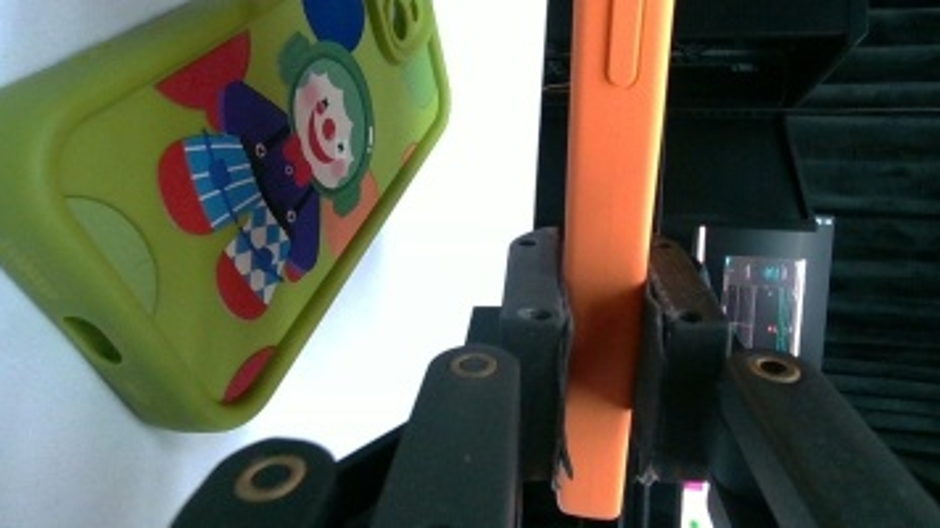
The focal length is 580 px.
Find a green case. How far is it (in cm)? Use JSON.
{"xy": [196, 159], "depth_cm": 10.7}
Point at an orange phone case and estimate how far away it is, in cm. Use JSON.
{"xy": [592, 223], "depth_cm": 8.1}
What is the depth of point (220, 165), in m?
0.113
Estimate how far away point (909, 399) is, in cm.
149.8
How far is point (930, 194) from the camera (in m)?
1.451
